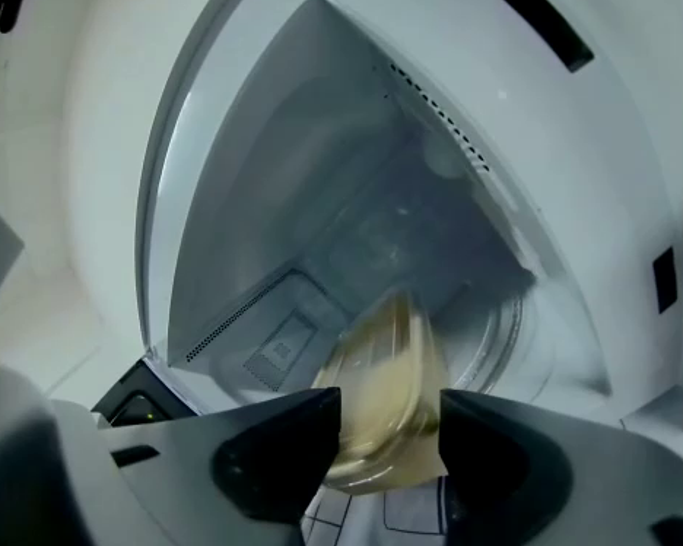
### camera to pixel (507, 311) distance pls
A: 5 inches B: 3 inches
A

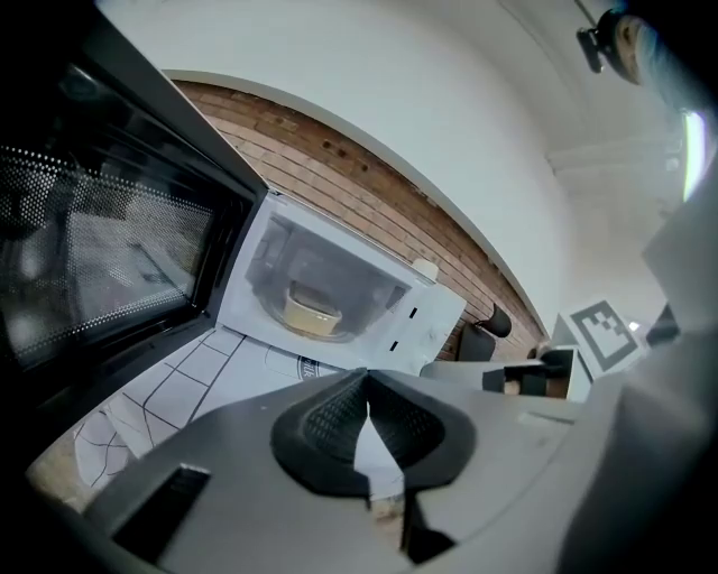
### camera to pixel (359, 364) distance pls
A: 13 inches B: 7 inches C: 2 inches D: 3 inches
A

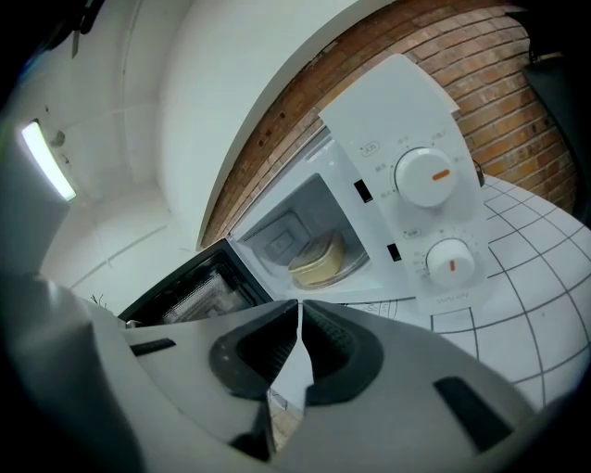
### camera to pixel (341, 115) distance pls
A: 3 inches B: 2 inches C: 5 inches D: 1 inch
A

